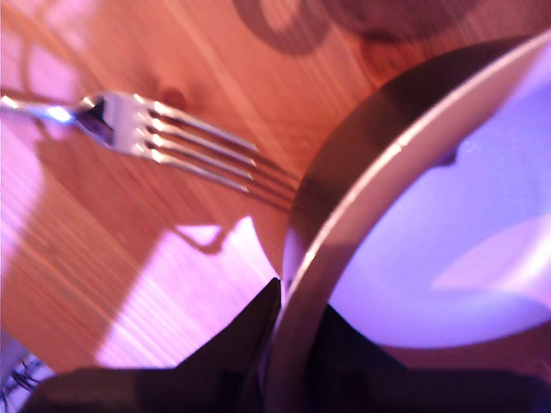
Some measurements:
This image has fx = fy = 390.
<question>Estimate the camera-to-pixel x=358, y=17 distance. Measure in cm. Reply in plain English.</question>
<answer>Around 16.4 centimeters.</answer>
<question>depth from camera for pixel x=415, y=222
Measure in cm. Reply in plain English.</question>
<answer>Close to 19.4 centimeters.</answer>
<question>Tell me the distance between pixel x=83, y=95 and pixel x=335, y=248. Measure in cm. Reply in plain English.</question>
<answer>I get 14.6 centimeters.</answer>
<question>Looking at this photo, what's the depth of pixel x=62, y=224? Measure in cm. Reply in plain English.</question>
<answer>I'd estimate 19.3 centimeters.</answer>
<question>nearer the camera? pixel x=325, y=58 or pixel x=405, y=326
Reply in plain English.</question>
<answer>That's pixel x=325, y=58.</answer>
